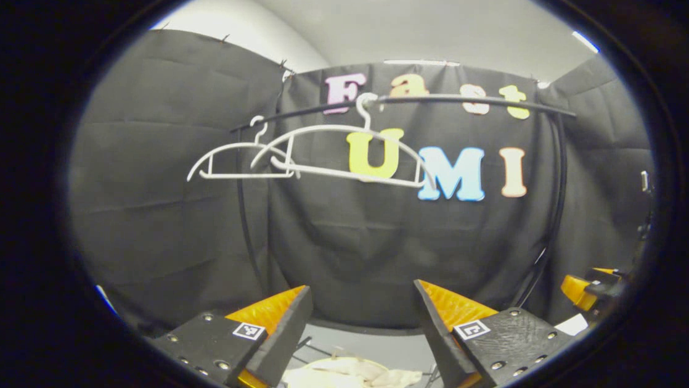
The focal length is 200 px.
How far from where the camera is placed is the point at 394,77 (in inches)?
37.12

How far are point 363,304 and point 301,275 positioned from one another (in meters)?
0.44

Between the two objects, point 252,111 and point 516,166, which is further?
point 252,111

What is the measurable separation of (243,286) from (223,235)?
41.9 cm

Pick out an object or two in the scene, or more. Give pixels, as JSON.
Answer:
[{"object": "black rail", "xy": [459, 99]}]

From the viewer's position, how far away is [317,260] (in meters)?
1.09

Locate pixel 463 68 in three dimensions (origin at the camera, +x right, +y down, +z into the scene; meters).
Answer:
(0.698, -0.866, 0.792)

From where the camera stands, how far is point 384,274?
1000 millimetres

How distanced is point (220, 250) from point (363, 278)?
2.786 feet

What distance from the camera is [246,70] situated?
3.081 feet

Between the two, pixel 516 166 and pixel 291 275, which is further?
pixel 291 275

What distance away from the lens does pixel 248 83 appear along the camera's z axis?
98.1 centimetres

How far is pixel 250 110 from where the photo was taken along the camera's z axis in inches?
41.43

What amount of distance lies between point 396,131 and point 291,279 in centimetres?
120.4

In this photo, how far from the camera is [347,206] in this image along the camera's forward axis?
1.03 meters

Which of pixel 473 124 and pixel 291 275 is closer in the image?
pixel 473 124

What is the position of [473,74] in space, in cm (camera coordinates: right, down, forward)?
(75.7, -81.9, 77.9)

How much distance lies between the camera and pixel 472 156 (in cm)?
84.0
